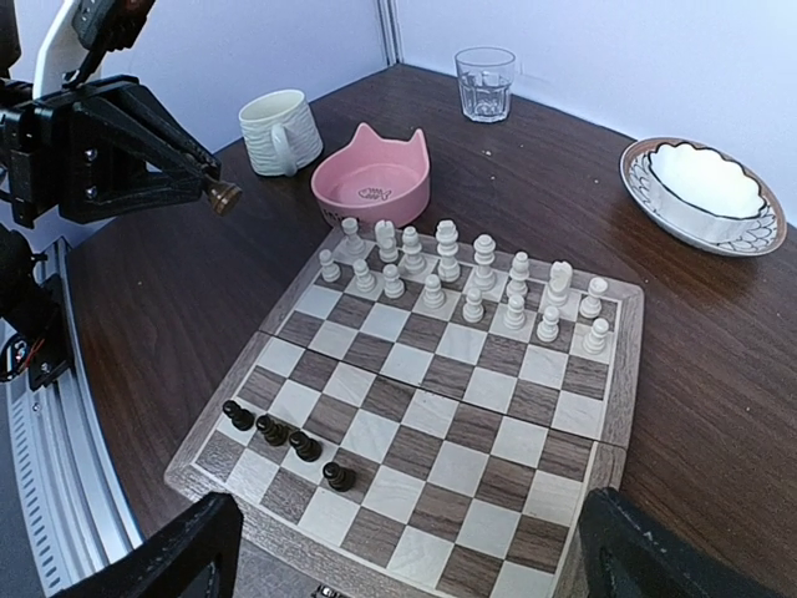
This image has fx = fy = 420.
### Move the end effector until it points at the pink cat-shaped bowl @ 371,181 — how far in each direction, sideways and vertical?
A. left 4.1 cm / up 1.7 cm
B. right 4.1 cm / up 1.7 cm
A

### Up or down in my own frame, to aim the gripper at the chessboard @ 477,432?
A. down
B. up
A

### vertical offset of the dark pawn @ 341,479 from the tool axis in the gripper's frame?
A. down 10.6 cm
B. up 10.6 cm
A

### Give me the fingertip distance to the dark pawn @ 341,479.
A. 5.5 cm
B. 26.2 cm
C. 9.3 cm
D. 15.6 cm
D

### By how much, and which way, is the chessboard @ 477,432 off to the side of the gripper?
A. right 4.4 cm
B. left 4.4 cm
A

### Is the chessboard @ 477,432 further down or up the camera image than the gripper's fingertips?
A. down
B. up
B

